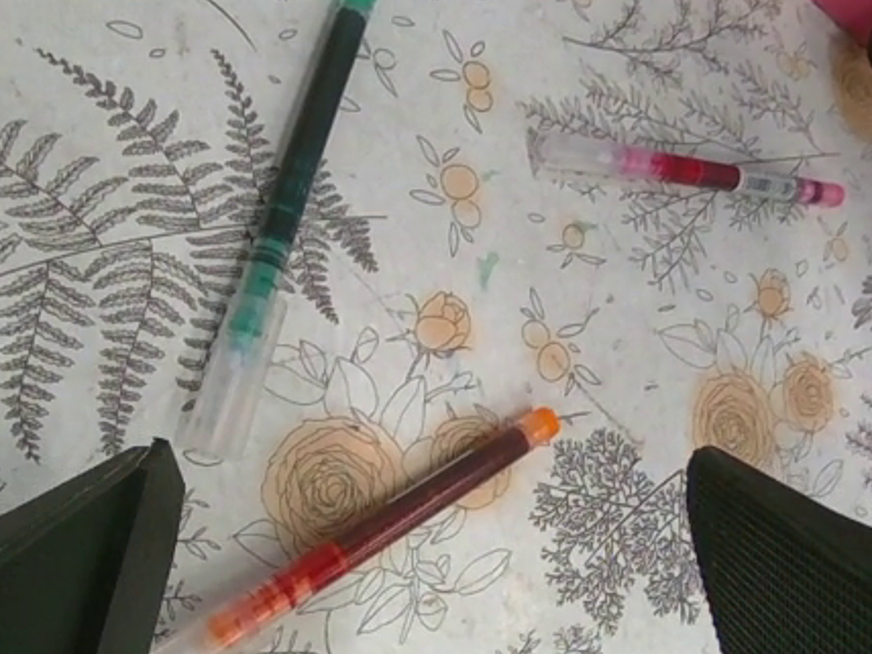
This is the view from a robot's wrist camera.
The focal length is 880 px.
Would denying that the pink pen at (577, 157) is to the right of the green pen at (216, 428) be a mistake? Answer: yes
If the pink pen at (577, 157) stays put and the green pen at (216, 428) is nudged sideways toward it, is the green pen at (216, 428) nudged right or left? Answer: right
